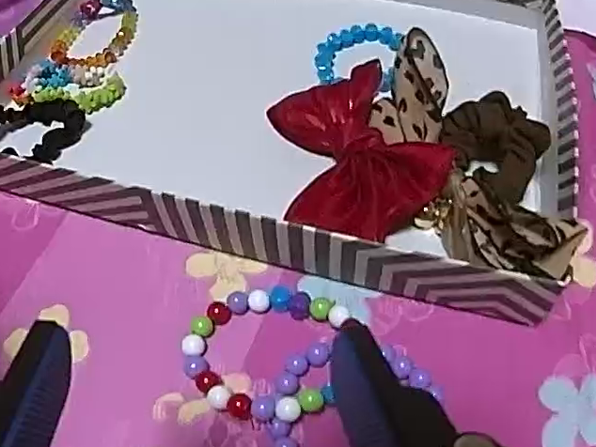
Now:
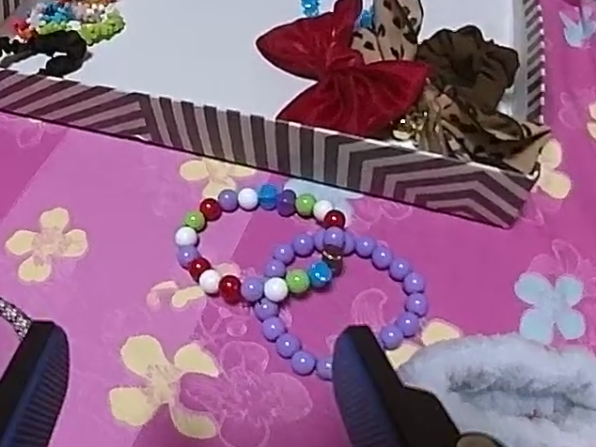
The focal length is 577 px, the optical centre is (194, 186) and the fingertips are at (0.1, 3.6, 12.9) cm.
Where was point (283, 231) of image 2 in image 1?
[296, 337]
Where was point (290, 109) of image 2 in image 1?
[304, 200]
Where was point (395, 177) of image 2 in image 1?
[417, 280]
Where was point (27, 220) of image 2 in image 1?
[25, 317]
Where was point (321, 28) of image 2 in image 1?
[338, 98]
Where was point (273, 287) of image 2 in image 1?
[285, 408]
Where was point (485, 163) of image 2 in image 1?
[515, 268]
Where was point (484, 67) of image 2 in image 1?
[513, 144]
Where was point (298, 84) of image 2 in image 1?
[313, 165]
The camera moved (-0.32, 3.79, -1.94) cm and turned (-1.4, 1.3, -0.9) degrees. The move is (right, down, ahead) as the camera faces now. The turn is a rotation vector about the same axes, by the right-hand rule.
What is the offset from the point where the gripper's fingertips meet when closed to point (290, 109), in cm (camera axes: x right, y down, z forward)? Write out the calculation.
Match in image 1: (304, 200)
Lens distortion: small
Without the rotation = (304, 200) rotated by (1.4, -1.3, 0.9) degrees = (290, 187)
Shift in y = 187 - 109 = 78 px
Pixels from centre = 187 - 186 = 1 px
Depth = (focal length · move down - pixels from centre · move ahead) / shift = (577 · 3.79 - 1 · (-1.94)) / 78 = (2186.83 - (-1.94)) / 78 = 2188.77 / 78 = 28.1 cm
Right of the camera = (x - centre x) · depth / focal length = (290 - 194) · 28.1 / 577 = 4.7 cm
Down from the camera = (y - centre y) · depth / focal length = (109 - 186) · 28.1 / 577 = -3.7 cm
From the fingertips = (right, down, depth) - fingertips = (4.7, -3.7, 28.1) - (0.1, 3.6, 12.9) = (4.6, -7.3, 15.2) cm
Would the fingertips close on that exact spot? no
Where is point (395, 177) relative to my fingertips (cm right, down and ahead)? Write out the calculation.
Match in image 1: (417, 280)
Lens distortion: too large to triangulate
Depth by eye ≈ 23.9 cm
Right of the camera ≈ 8.7 cm
Down from the camera ≈ -0.4 cm
From the fingertips = (right, down, depth) - fingertips = (8.7, -0.4, 23.9) - (0.1, 3.6, 12.9) = (8.6, -4.0, 11.0) cm
Would the fingertips close on that exact spot? no
